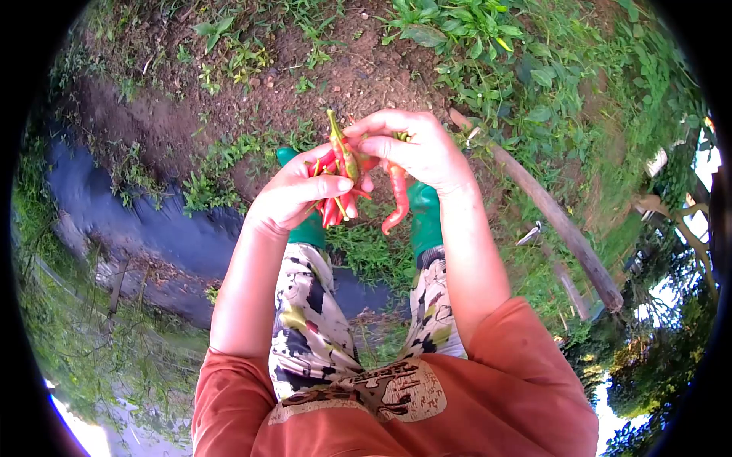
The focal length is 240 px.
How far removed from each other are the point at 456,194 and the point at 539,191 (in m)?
0.18

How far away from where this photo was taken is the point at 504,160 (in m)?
0.36

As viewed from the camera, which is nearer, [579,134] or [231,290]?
[231,290]

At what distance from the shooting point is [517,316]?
9.12 inches

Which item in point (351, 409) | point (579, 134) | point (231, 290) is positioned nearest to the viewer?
point (351, 409)

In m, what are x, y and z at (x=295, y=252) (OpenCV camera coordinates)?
(-0.173, 0.061, 0.531)

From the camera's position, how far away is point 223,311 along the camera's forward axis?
23.0 centimetres

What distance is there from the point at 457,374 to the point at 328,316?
0.33 metres

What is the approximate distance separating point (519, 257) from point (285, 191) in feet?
2.64

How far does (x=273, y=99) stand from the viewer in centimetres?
49.6

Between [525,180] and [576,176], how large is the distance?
1.00 metres

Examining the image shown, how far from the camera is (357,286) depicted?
105.8 cm

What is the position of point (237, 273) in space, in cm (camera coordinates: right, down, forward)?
(-15.1, 5.4, 23.6)

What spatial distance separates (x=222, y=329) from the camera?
0.22 metres

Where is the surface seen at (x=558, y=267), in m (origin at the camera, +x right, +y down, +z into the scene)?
(0.579, 0.127, 0.537)

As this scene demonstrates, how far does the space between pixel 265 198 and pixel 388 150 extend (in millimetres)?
137

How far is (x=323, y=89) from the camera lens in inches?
19.27

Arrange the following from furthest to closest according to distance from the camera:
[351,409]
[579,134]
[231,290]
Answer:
[579,134] > [231,290] > [351,409]

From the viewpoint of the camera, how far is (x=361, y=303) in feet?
3.70

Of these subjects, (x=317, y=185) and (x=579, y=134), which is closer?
(x=317, y=185)

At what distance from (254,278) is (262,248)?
3.5 centimetres

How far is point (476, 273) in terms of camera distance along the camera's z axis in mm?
261

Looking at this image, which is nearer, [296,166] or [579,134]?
[296,166]
